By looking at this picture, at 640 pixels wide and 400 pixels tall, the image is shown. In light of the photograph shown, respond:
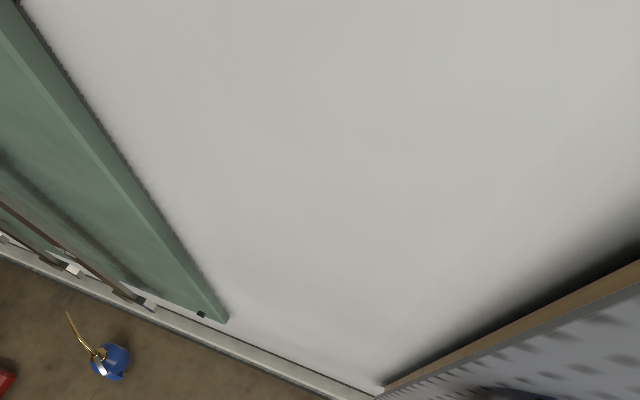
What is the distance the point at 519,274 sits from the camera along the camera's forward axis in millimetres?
166

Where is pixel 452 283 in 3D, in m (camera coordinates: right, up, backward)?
(0.071, -0.045, -0.197)

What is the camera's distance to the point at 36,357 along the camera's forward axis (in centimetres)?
105.8

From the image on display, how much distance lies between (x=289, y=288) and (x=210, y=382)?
893 millimetres

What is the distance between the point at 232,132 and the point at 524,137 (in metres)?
0.110

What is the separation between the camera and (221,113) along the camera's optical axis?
0.492ft

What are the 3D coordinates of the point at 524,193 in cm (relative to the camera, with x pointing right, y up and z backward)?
(6.9, 0.2, -12.5)

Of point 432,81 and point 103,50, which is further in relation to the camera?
point 103,50

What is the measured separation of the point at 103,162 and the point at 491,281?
8.44 inches

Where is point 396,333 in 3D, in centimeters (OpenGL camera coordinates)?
(6.4, -11.2, -30.8)

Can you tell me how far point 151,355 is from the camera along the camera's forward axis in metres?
1.071

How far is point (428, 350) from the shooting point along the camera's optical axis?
314 millimetres

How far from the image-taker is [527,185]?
121mm

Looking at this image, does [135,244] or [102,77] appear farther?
[135,244]

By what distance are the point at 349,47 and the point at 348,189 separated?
0.069 m

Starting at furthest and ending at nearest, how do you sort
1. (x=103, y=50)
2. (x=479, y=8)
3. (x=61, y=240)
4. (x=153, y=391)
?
(x=153, y=391) → (x=61, y=240) → (x=103, y=50) → (x=479, y=8)

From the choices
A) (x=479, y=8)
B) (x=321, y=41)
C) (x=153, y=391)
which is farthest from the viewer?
(x=153, y=391)

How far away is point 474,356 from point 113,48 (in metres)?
0.236

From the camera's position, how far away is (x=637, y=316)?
116 mm

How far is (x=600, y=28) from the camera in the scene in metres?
0.078

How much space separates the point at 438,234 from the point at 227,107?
105 mm

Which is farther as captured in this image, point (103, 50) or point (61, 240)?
point (61, 240)

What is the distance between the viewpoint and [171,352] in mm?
1077
